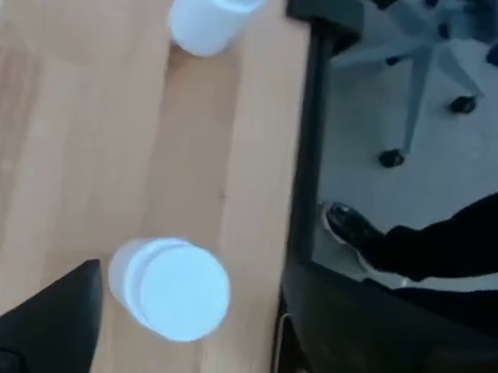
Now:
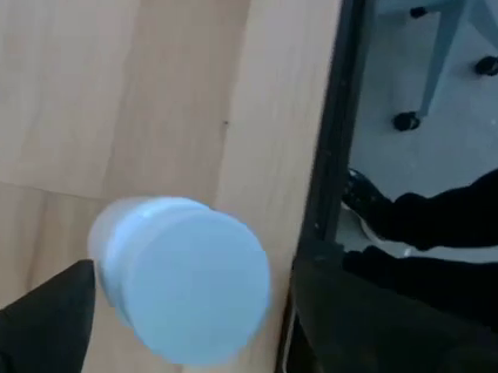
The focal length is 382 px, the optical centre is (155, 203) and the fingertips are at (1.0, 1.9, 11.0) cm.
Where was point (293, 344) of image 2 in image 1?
[281, 355]
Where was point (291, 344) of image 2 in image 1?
[280, 358]
